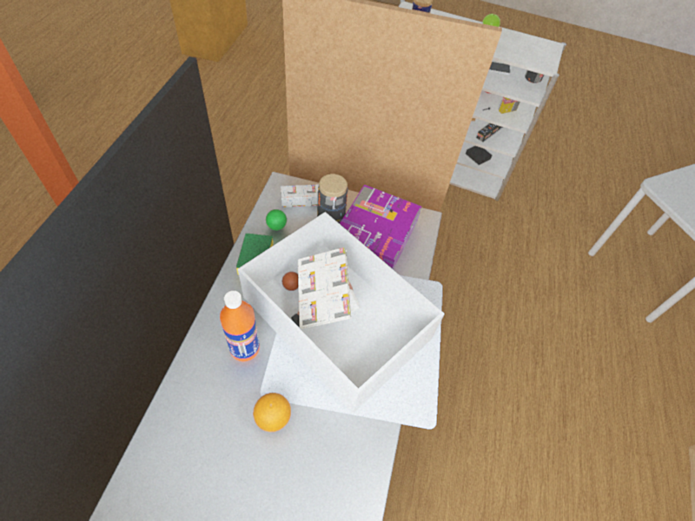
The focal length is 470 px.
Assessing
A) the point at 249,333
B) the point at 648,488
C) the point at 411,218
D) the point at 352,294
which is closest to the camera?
the point at 249,333

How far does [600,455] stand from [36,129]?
2.39 m

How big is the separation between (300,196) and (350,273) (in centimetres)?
26.8

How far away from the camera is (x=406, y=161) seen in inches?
56.95

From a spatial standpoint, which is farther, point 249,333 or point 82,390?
point 82,390

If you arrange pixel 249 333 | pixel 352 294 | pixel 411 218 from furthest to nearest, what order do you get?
pixel 411 218
pixel 352 294
pixel 249 333

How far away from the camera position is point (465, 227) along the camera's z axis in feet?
7.41

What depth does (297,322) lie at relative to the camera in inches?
41.40

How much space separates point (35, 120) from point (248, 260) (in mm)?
1193

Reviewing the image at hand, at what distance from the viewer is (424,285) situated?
3.894 feet

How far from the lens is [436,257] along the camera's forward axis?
7.018ft

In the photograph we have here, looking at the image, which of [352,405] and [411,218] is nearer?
[352,405]

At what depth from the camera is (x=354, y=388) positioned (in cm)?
89.0

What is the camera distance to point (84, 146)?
2399mm

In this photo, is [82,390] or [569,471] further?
[569,471]

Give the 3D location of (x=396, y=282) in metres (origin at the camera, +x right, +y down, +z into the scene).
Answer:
(0.112, 0.051, 1.066)

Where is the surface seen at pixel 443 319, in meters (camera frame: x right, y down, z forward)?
(0.401, 0.248, 1.948)

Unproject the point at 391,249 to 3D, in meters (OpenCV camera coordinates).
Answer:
(0.110, -0.027, 1.167)

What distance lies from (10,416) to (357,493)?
64.9 cm

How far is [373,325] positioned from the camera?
110.6cm

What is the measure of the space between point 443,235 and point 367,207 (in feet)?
3.46

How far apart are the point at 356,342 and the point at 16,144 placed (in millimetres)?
2278

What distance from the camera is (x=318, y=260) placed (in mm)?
1090
